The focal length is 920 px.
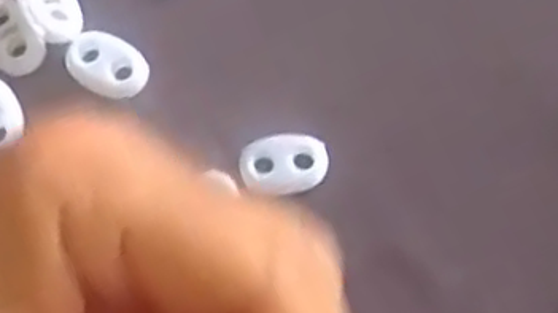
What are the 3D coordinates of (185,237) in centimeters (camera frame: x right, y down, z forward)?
(-1.6, 1.3, 15.4)

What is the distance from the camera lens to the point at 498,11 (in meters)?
0.255

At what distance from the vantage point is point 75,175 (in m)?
0.153

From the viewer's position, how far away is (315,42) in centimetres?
25.0

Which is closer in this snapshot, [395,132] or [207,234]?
[207,234]

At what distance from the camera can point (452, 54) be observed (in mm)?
252

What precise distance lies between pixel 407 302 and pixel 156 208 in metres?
0.099

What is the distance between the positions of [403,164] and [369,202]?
0.014 meters

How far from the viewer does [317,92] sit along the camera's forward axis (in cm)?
24.7

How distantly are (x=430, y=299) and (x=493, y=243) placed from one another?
0.89 inches

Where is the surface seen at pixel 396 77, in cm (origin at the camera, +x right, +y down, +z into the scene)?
(3.2, -2.2, 25.0)

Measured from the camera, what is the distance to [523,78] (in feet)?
0.819

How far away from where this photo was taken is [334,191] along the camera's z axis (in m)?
0.239

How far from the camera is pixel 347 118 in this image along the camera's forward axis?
246 mm

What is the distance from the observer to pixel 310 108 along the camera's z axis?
245mm

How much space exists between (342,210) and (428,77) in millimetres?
45

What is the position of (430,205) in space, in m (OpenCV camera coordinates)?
(0.040, 0.013, 0.240)

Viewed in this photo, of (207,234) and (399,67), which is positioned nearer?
(207,234)

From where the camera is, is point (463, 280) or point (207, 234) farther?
point (463, 280)

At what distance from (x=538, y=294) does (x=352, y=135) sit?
63mm
